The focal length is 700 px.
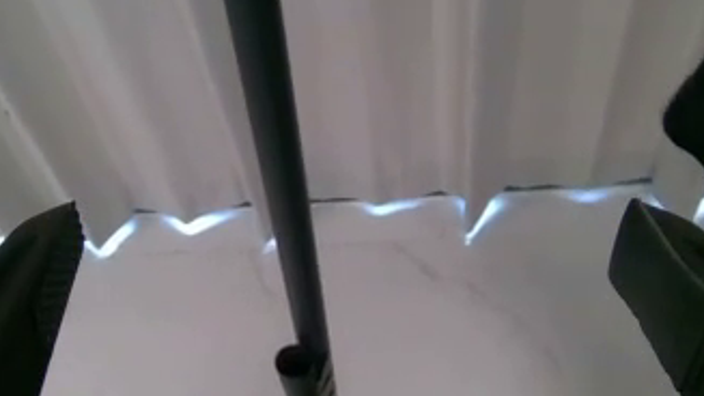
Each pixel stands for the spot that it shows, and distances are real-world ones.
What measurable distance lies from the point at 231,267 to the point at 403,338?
1.217 feet

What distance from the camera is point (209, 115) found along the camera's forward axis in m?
1.208

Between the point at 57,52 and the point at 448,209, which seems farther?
the point at 448,209

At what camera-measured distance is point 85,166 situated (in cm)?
132.0

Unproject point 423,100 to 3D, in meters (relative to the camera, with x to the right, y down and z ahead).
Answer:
(0.118, -0.166, 1.234)

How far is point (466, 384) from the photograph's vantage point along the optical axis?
3.947 feet

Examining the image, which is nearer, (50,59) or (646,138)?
(50,59)

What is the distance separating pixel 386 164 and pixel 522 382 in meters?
0.465

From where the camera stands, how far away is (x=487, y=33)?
110.2 cm

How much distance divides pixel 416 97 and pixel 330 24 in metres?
0.227

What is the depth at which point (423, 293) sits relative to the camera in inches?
52.13

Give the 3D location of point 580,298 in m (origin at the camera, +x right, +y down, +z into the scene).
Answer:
(0.409, 0.183, 1.301)

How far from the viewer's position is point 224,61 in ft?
3.576

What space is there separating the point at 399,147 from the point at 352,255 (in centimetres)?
23.2

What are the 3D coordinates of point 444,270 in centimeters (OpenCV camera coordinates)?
(17.3, 13.9, 135.6)

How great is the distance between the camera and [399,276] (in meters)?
1.352

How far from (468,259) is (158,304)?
60.5cm

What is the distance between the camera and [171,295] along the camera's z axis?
1.351 meters

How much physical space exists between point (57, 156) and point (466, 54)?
74.7 centimetres

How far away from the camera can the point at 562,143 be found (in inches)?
52.73
